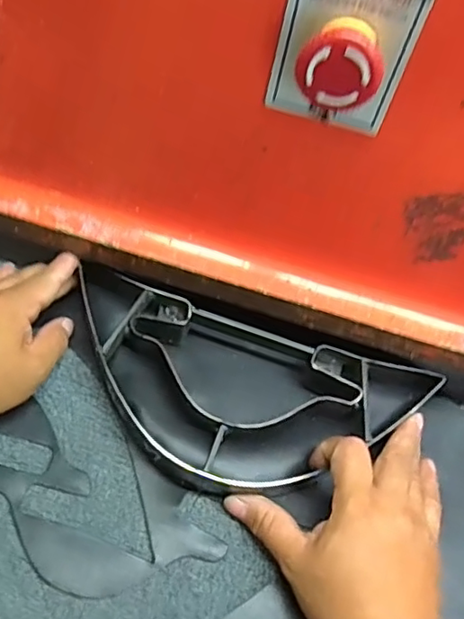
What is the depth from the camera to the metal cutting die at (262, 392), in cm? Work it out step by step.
Edges: (80, 265), (445, 383)
Actual span across the line of sight ≈ 26.8 cm
Span in pixels = √((445 - 80)² + (383 - 265)²) = 384 px
Focal length ≈ 590 px
Distance = focal length · actual span / span in pixels = 590 · 26.8 / 384 = 41.2 cm
